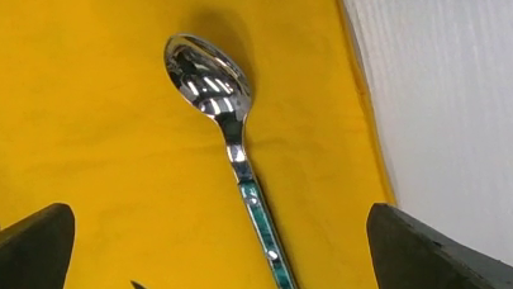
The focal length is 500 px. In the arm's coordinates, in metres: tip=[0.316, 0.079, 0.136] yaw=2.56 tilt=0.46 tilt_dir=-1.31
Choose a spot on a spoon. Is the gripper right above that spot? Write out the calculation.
Spoon: pixel (204, 74)
Spot straight below the gripper: (307, 60)
Error right in the picture ≈ -0.046 m
Error up in the picture ≈ -0.006 m
Picture right, in the arm's axes = (cos(yaw), sin(yaw)) = (cos(2.56), sin(2.56)) = (-0.836, 0.549)
Picture up, in the arm's axes = (-sin(yaw), cos(yaw)) = (-0.549, -0.836)
Move = error right × picture right + error up × picture up = -0.046 × (-0.836, 0.549) + (-0.006) × (-0.549, -0.836) = (0.042, -0.020) m
Goal = tip + move = (0.316, 0.079) + (0.042, -0.020) = (0.358, 0.059) m
Distance to move = √(0.042² + (-0.020)²) = 0.047 m
Lined up (within 0.02 m)? 0.047 ≥ 0.02, so no
